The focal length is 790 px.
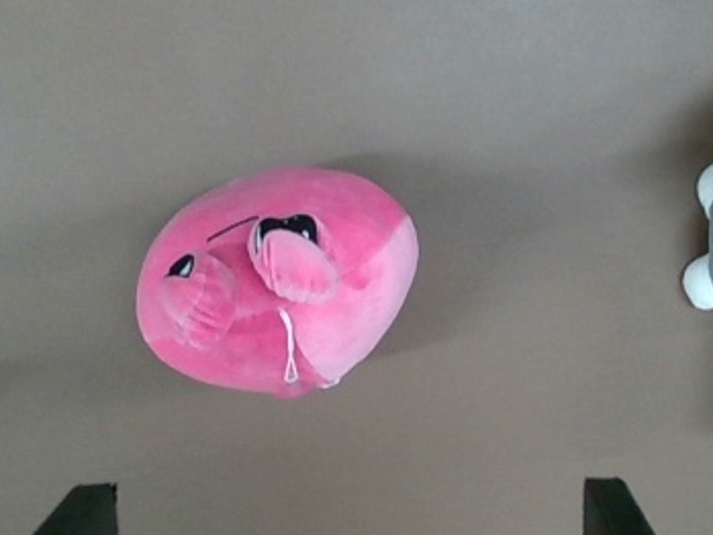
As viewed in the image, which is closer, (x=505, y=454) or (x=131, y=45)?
(x=131, y=45)

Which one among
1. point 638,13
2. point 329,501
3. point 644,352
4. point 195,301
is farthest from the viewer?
point 329,501

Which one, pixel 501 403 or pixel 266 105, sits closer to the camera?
pixel 266 105

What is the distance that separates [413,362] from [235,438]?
0.503ft

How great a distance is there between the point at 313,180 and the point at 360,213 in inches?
1.60

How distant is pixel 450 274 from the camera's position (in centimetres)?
60.4

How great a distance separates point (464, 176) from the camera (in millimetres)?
587

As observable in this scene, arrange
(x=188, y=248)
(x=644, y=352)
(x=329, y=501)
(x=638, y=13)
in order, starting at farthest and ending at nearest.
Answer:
1. (x=329, y=501)
2. (x=644, y=352)
3. (x=638, y=13)
4. (x=188, y=248)

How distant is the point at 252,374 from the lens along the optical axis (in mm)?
500

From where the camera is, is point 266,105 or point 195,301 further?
point 266,105

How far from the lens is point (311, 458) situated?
0.642m

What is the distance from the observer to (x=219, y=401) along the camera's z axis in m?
0.636

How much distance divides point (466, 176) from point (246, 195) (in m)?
0.180

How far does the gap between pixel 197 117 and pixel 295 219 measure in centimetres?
19.4

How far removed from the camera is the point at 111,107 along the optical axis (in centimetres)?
59.1

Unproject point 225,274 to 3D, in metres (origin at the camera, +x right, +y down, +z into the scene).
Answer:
(-0.071, 0.003, 0.438)

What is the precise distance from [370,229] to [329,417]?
0.684ft

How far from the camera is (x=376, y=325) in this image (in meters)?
0.500

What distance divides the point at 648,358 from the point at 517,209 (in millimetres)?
157

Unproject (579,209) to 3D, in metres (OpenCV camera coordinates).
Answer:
(0.168, -0.044, 0.587)

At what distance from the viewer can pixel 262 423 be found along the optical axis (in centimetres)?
63.8

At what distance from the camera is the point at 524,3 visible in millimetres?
557

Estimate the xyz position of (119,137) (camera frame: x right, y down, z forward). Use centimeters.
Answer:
(-17.7, -9.7, 59.6)
